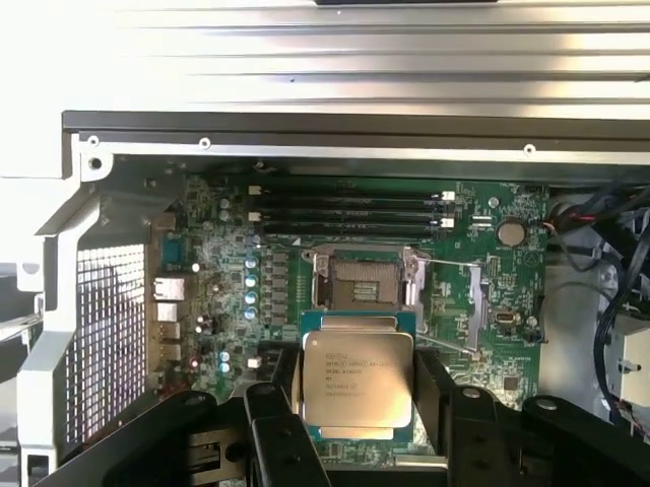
Q: For this photo, is the cpu at (358, 377) or the spot at (388, 144) closer to the camera? Reply in plain English.
A: The nearer one is the cpu at (358, 377).
Q: How far away from the viewer does the spot at (479, 214) sit? A rough figure will do. Reply in plain English.
A: Roughly 13 in.
Q: Would the spot at (240, 154) be farther from the viewpoint than the spot at (410, 298)? Answer yes or no.
A: no
Q: For this image, determine the depth of the spot at (171, 342). A rough figure will do. Reply in plain English.
A: The camera is 13 in from the spot at (171, 342).
Q: How far from the spot at (171, 342) is the cpu at (358, 377)? A rough figure will do. Reply in plain English.
A: Around 9 in, point to point.
